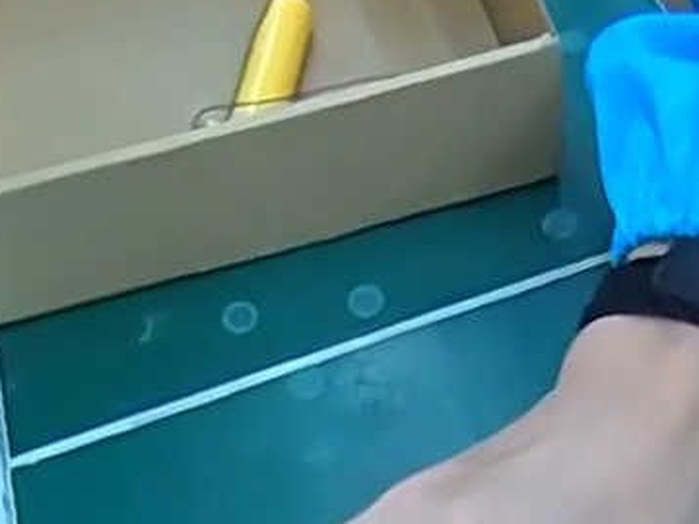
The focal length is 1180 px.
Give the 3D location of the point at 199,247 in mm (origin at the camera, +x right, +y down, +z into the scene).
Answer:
(-54, -6, 435)

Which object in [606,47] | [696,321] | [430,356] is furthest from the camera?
[430,356]

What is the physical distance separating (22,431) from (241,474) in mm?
79

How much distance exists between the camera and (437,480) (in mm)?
296

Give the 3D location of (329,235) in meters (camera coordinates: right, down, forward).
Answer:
(-0.007, -0.010, 0.448)

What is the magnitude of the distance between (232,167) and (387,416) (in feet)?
0.332

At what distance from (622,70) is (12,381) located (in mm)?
241

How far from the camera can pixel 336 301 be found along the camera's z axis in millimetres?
435

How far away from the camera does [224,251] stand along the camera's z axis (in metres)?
0.440

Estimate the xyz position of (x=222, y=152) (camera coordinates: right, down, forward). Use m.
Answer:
(-0.042, -0.037, 0.394)

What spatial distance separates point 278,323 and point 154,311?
0.158 feet

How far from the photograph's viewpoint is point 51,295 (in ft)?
1.443

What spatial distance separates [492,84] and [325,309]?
10.3cm

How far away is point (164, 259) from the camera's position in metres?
0.435

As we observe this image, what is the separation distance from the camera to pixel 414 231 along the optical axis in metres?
0.450

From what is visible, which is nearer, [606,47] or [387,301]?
[606,47]

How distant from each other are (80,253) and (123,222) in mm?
22

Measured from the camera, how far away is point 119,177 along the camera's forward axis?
39.4 centimetres

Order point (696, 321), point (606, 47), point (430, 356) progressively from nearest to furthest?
point (696, 321) < point (606, 47) < point (430, 356)

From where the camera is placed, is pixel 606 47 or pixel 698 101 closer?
pixel 698 101

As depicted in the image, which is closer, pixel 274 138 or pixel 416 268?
pixel 274 138

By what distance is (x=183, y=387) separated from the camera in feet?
1.391

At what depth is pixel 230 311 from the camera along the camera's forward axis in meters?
0.439
